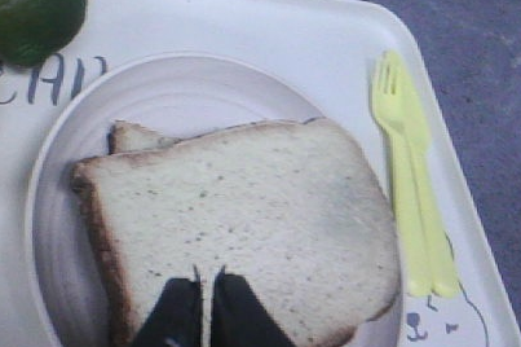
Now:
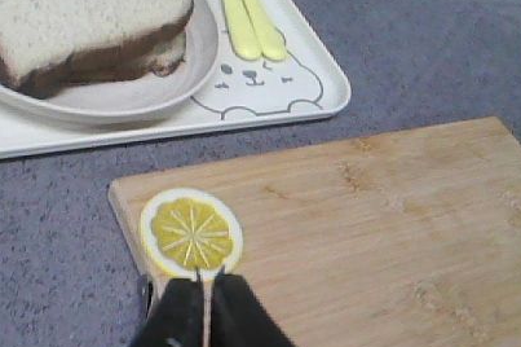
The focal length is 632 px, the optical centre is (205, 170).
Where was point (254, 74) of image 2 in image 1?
[417, 320]
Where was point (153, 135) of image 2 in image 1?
out of view
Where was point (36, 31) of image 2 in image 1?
hidden
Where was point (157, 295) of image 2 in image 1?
out of view
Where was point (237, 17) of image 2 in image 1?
[407, 222]
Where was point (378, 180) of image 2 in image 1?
out of view
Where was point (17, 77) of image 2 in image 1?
out of view
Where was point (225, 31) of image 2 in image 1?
hidden
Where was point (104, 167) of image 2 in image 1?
out of view
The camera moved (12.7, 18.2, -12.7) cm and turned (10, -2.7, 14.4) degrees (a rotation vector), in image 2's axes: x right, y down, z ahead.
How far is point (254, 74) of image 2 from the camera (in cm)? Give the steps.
In image 1: (417, 320)
Lens distortion: small
Corrected for the turn = (417, 320) rotated by (-10, 2.7, -14.4) degrees = (510, 378)
Parallax in y = 378 - 74 = 304 px
Pixels from centre = 378 - 170 = 208 px
Depth = (focal length * move down - pixels from centre * move ahead) / parallax = (632 * 18.2 - 208 * (-12.7)) / 304 = (11502.4 - (-2641.6)) / 304 = 14144 / 304 = 46.5 cm
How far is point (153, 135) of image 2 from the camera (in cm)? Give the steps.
In image 1: out of view, so can't triangulate
Depth by eye ~ 38.4 cm
